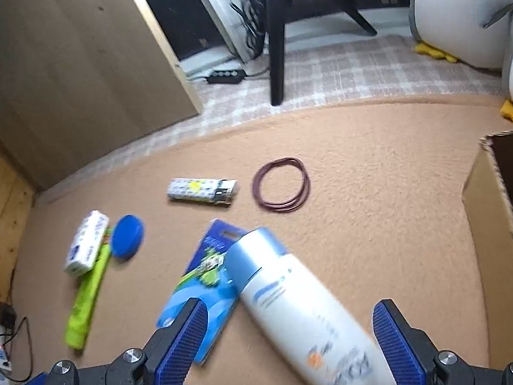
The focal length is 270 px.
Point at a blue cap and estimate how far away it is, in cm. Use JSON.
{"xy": [257, 248], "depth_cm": 17.7}
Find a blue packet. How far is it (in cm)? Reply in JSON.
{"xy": [204, 279], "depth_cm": 20.6}
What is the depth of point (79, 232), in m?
0.259
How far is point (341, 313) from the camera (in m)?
0.153
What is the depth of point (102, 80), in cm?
26.5
